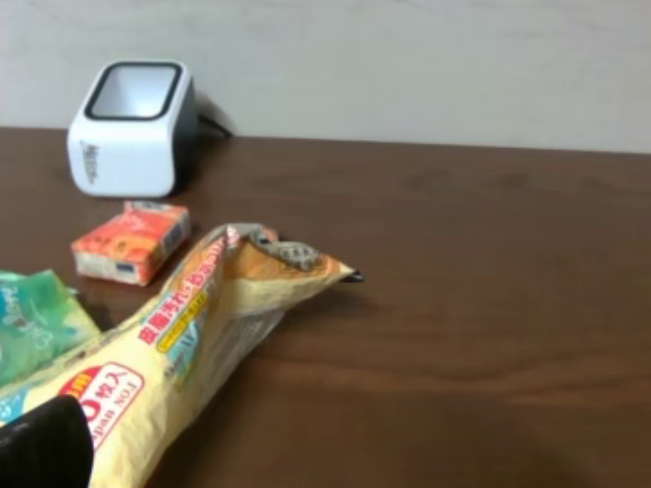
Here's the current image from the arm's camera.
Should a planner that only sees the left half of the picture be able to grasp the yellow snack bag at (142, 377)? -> yes
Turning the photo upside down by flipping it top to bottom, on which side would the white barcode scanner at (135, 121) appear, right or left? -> left
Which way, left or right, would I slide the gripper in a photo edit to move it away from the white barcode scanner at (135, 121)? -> right
